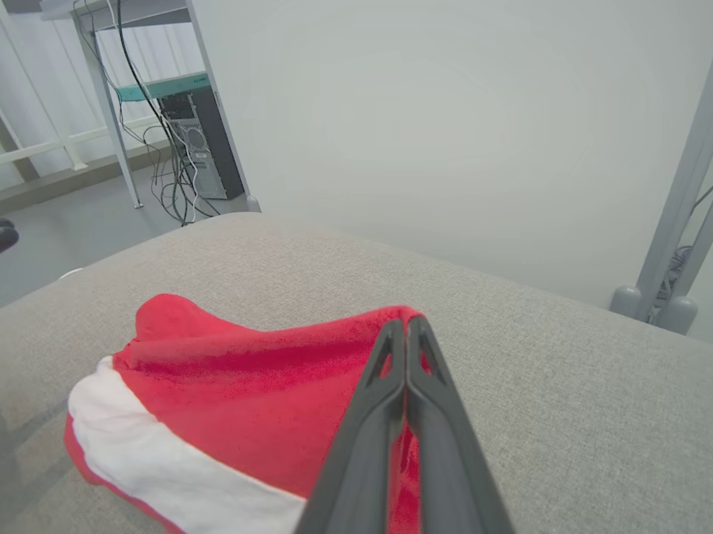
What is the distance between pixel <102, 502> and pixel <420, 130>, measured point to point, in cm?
Approximately 65.2 cm.

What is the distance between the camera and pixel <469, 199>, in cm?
66.4 cm, roughly.

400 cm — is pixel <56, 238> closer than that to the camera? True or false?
True.

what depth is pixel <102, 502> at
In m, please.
It's roughly 0.229 m from the lens.

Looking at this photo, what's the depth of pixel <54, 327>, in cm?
Its depth is about 41.4 cm.

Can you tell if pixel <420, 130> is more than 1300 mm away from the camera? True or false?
False.

